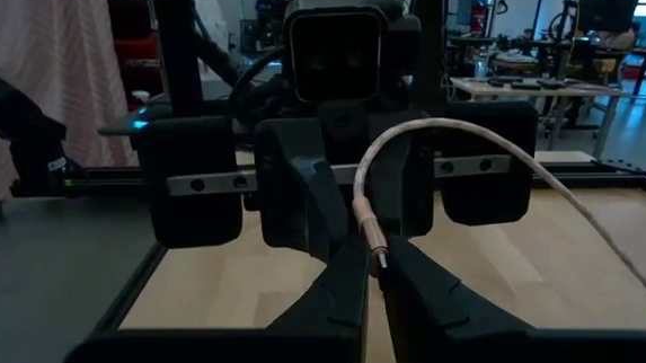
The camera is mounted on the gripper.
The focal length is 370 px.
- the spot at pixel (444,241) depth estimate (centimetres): 44.4
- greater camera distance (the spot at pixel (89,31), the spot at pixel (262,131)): spot at pixel (89,31)
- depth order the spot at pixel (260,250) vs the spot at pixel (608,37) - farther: spot at pixel (608,37)
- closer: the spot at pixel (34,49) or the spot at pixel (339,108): spot at pixel (339,108)
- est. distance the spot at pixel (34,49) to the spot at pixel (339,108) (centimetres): 232.0
